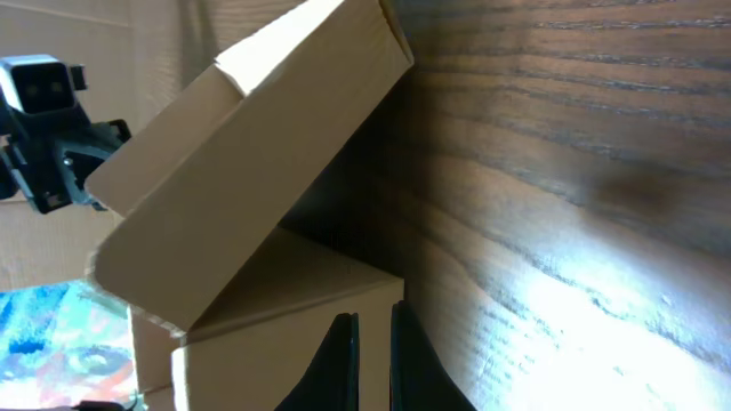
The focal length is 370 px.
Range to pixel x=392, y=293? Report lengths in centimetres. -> 17.1 cm
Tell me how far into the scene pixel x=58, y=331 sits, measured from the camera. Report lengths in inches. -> 36.1 in
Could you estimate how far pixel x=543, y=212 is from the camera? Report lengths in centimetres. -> 12.0 cm
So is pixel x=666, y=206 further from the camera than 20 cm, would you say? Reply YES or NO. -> NO
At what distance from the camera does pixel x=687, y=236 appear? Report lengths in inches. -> 3.6 in
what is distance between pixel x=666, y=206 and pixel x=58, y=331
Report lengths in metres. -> 1.214 m
